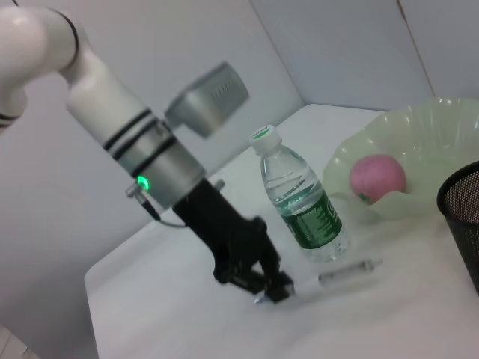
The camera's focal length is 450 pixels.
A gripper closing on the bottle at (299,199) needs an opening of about 2 in.
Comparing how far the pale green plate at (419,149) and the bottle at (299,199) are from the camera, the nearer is the bottle.
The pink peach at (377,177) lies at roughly 22 in from the camera.
